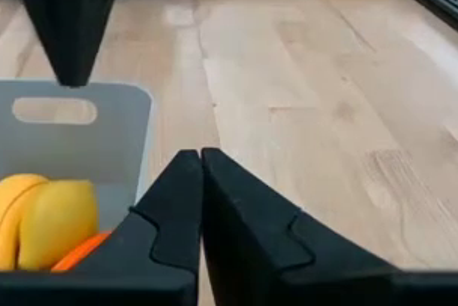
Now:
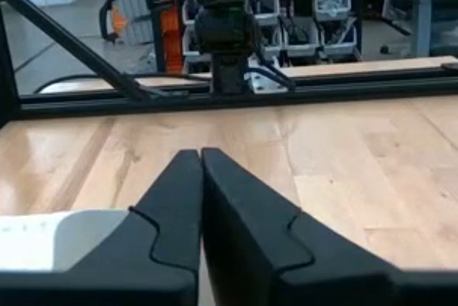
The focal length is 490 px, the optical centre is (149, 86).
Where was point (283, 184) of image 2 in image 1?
[192, 66]
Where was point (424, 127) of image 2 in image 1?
[331, 17]
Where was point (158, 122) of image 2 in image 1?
hidden
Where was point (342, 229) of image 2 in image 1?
[247, 108]
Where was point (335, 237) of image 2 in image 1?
on the gripper
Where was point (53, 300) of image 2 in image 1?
on the gripper
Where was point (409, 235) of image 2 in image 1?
[308, 114]
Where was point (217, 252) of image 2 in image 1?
on the gripper
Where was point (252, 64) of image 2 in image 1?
out of view
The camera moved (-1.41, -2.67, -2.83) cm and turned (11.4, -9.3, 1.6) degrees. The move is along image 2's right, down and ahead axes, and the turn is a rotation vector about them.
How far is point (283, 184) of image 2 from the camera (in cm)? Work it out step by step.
In image 1: (192, 66)
Lens distortion: small
With the camera's turn undone = (192, 66) rotated by (-11.4, 9.3, -1.6) degrees = (276, 163)
Disparity in y = 163 - 184 = -21 px
Pixels from centre = 163 - 86 = 77 px
Depth = (focal length * move down - pixels from centre * move ahead) / disparity = (490 * (-2.67) - 77 * (-2.83)) / (-21) = (-1308.3 - (-217.91)) / (-21) = -1090.39 / (-21) = 51.9 cm
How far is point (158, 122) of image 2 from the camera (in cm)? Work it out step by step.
In image 1: hidden, so can't triangulate
Depth by eye ~ 71.1 cm
